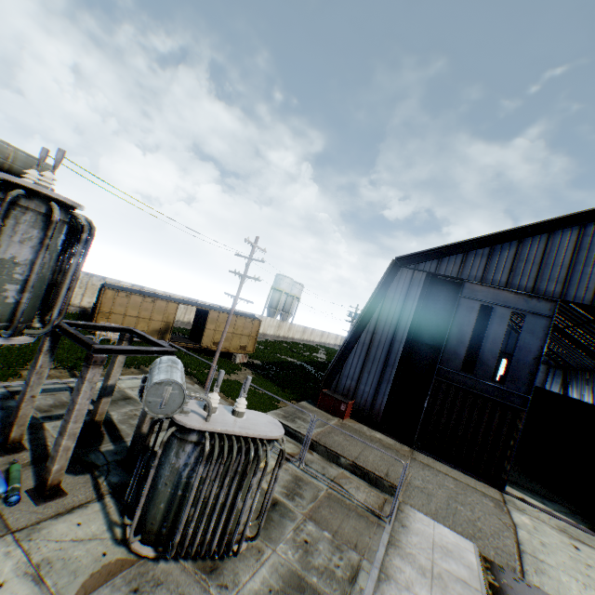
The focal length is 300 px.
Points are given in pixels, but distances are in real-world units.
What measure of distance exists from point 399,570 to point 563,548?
28.1 feet

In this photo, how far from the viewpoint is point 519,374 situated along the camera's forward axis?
52.9 ft

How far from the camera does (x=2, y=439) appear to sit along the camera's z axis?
830 centimetres

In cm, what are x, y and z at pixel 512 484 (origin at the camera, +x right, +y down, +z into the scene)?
(1231, 1071, 1702)

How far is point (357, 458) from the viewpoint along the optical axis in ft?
44.4

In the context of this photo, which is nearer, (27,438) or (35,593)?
(35,593)

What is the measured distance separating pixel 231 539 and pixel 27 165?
9733 mm

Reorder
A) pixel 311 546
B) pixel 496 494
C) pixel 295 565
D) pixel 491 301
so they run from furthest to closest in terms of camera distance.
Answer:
pixel 491 301 → pixel 496 494 → pixel 311 546 → pixel 295 565

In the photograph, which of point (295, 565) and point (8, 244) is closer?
point (8, 244)

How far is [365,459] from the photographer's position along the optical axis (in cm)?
1375

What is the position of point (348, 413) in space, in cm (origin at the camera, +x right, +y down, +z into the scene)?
(320, 731, 1880)

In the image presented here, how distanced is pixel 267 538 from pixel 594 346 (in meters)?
45.3

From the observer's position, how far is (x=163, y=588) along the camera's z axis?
5.84 m

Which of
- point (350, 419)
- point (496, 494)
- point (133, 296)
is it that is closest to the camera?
point (496, 494)

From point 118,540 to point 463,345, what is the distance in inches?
697

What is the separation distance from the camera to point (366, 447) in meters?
15.3

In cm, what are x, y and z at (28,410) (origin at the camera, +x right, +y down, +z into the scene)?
(-727, 305, 804)

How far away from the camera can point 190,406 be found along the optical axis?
7.24 meters

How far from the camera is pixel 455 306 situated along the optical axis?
18.6m

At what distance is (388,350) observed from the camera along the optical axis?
63.6 feet

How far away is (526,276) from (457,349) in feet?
18.3

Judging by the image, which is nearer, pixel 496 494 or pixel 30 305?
pixel 30 305

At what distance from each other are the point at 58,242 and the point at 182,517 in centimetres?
603
